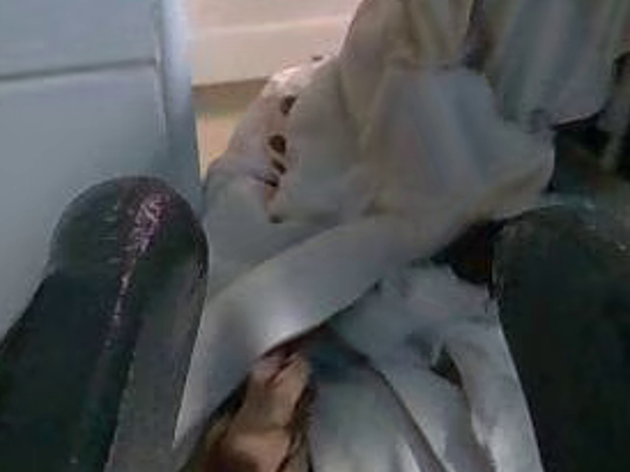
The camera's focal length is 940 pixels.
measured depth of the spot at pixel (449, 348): 0.345 metres
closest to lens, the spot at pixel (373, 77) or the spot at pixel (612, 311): The spot at pixel (612, 311)
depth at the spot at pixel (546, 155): 0.345 metres
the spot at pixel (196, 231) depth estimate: 0.099 metres
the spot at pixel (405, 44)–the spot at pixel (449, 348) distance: 0.112 metres
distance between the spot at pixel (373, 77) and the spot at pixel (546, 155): 0.071 metres
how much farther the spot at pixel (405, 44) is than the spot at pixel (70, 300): 0.269 metres
